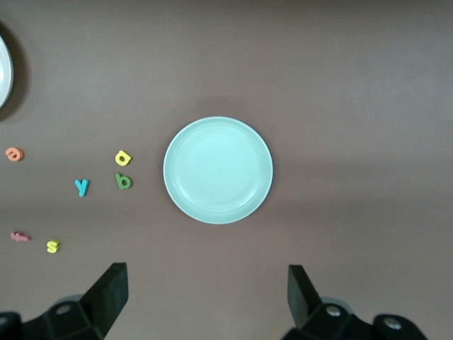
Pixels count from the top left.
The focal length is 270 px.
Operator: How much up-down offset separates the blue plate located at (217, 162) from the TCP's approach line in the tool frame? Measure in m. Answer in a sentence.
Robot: The vertical component of the blue plate's offset from the gripper axis, in the wrist image, is 0.035 m up.
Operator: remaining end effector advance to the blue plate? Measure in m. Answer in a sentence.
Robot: Moving straight along its axis, the tool tip reaches the level of the blue plate after 0.358 m.
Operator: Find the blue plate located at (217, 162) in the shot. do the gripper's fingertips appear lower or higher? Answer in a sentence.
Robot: In the shot, the gripper's fingertips appear lower than the blue plate located at (217, 162).
